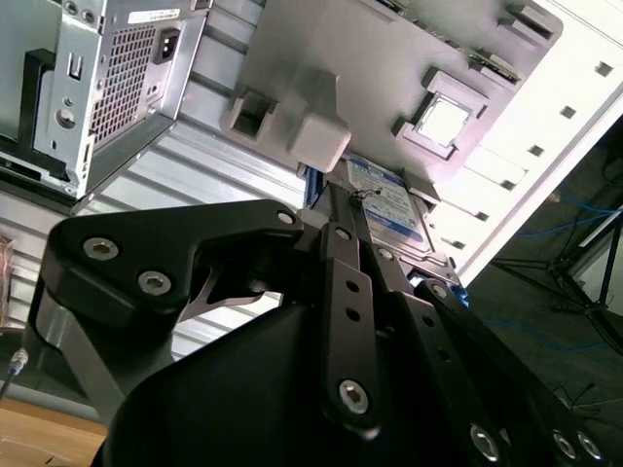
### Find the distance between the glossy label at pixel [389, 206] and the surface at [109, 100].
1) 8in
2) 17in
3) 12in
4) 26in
1)

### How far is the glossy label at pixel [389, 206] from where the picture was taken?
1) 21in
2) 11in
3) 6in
2)

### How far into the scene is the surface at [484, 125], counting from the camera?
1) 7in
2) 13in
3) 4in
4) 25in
2)

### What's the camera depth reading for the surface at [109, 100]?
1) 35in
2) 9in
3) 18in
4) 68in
2)

